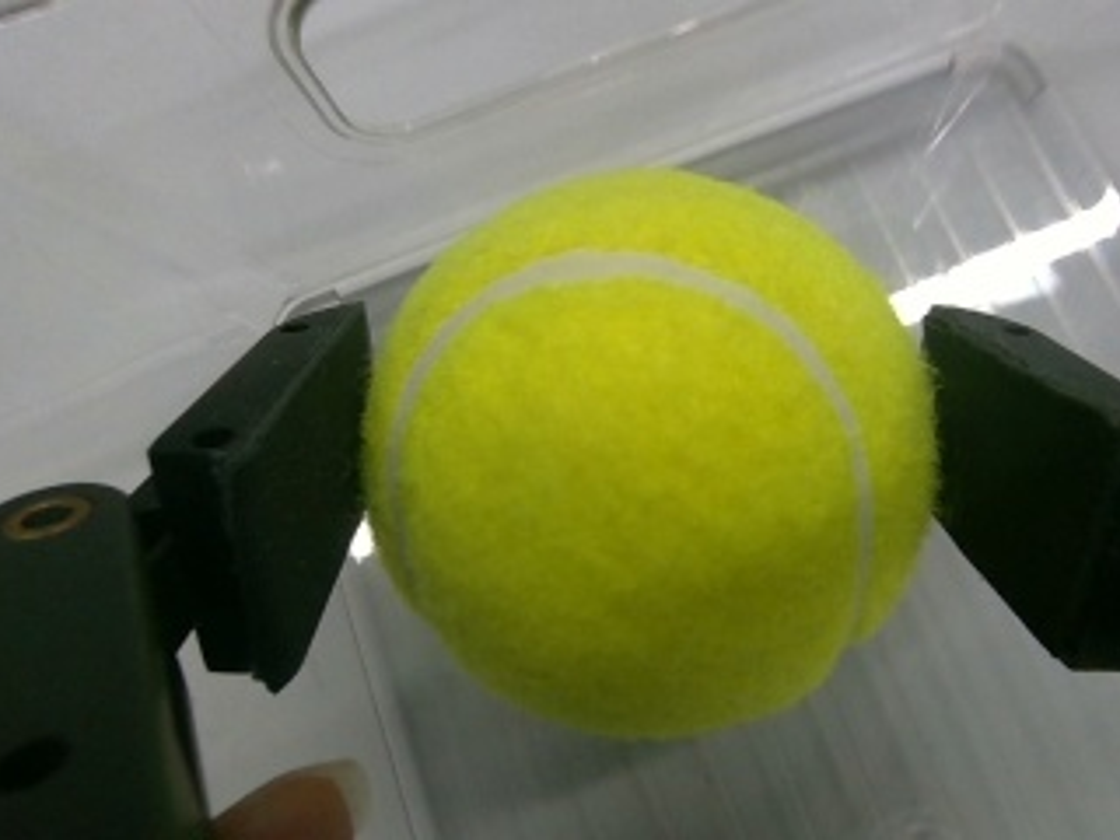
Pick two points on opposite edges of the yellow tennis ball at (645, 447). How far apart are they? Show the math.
Actual size ≈ 6.3 cm
Edge pixels: (449, 251), (845, 647)
Apparent size = sqrt((845 - 449)^2 + (647 - 251)^2) = 560 px
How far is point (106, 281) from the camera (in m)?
0.149
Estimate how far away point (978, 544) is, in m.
0.092
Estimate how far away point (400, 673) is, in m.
0.120
